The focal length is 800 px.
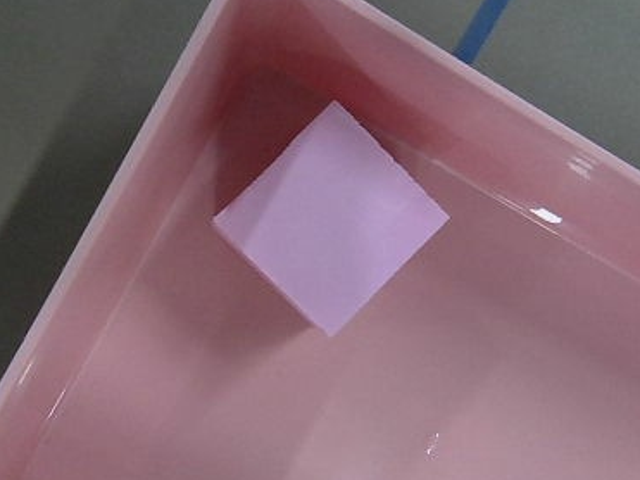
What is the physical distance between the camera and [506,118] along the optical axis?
27.1 cm

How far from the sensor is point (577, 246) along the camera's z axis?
36.3cm

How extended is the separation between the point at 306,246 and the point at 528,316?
12.6 centimetres

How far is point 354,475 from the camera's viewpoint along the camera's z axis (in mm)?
353

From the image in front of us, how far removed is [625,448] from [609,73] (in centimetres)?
17.4

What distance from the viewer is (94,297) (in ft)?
0.944

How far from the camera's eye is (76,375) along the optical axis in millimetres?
338

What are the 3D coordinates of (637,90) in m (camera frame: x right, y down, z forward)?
(0.147, -0.069, 0.371)

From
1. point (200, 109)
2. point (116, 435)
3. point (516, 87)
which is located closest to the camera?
point (200, 109)

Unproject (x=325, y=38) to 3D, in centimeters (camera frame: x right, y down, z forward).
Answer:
(0.2, -7.2, 29.0)

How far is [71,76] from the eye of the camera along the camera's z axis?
0.342 metres

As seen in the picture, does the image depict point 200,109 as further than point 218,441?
No

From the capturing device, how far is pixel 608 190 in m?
0.286

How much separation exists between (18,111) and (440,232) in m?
0.188

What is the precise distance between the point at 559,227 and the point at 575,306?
0.125ft

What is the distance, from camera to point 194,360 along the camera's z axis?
0.345 metres

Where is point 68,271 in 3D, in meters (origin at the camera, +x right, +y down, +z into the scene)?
(-0.076, 0.010, 0.244)

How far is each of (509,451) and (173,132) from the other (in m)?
0.210

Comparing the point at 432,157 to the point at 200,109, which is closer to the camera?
the point at 200,109

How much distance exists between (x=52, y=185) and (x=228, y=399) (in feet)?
0.385

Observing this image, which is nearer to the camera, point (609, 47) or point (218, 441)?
point (218, 441)

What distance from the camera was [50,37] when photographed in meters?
0.342

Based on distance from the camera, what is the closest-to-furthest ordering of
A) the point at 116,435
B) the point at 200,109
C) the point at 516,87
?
the point at 200,109 < the point at 116,435 < the point at 516,87
